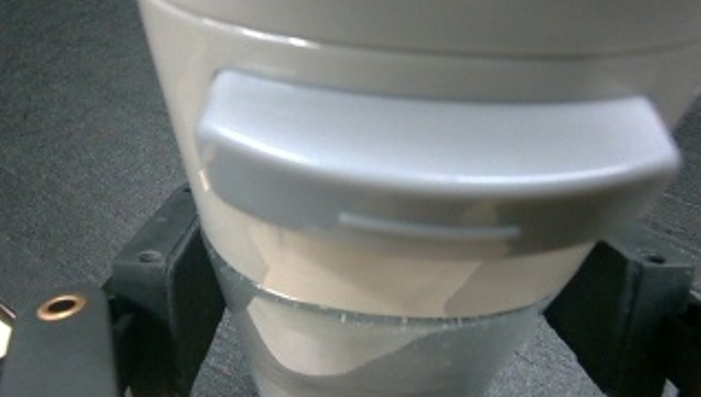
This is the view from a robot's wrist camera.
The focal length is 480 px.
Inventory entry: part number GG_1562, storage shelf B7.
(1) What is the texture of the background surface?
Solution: Fine and speckled, like carpet
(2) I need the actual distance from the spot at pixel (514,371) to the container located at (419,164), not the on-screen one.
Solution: about 15.1cm
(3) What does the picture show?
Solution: A close-up of a pale, rounded object with a raised silvery ledge, between two dark gripper fingers over a dark grey surface.
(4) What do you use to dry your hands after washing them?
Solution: A towel
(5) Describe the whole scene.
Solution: A large, pale, rounded object with a smooth, glossy surface and a raised silvery ledge fills the middle of the view, and its lower part looks shiny or see-through. Dark gripper fingers sit on either side of it, the left one with a copper-coloured ring around a hole. Behind them is a dark grey, textured surface.
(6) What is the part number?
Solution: GG_1562
